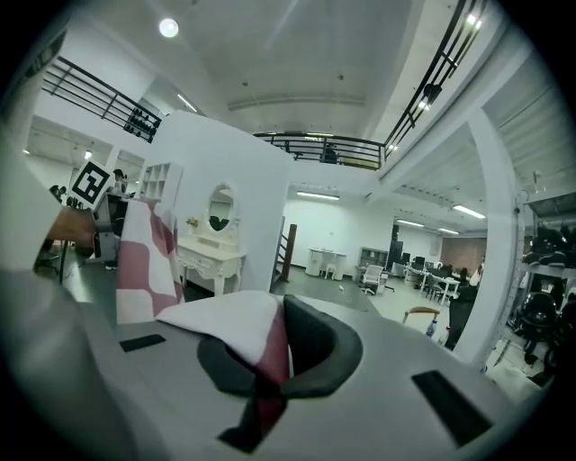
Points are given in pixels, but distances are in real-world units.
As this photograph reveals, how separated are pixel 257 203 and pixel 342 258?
9.794 ft

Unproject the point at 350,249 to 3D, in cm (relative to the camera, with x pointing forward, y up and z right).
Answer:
(384.5, -65.0, 193.2)

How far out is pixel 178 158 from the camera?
186.1 centimetres

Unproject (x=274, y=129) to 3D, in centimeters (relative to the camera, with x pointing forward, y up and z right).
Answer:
(576.0, 480.4, -58.5)

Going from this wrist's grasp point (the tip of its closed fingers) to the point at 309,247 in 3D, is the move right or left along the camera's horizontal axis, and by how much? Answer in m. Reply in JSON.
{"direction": "right", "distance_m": 0.717}

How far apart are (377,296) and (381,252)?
1290 mm

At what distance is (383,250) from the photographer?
3570 mm

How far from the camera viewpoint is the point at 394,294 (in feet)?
10.571

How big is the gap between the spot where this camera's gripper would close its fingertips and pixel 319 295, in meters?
2.702

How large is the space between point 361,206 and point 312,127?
13.769 feet

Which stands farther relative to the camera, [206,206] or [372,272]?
[372,272]

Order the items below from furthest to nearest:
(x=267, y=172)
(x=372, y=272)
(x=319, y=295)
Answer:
(x=372, y=272) → (x=319, y=295) → (x=267, y=172)

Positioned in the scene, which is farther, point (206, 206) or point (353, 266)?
point (353, 266)

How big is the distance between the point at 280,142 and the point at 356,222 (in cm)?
326.9

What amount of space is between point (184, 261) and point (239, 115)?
21.877ft

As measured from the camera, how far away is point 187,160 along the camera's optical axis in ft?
5.972

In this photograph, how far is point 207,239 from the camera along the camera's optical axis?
1.652 meters

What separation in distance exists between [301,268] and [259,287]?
2.769 metres

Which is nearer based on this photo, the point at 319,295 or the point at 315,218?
the point at 319,295

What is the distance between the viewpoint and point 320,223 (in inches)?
161.20

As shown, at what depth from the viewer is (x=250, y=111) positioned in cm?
466.4

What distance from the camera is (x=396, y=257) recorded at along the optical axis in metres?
3.588

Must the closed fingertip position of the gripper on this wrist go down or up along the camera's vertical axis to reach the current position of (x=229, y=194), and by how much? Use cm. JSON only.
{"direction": "up", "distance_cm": 49.3}

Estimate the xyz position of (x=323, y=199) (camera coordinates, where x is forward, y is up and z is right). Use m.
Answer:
(4.101, 0.894, 1.160)

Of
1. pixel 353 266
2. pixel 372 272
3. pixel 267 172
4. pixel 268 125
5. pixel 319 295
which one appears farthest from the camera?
pixel 268 125

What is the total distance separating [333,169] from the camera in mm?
2889

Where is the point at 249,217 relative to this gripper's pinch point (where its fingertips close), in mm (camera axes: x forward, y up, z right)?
(1503, 183, -432)
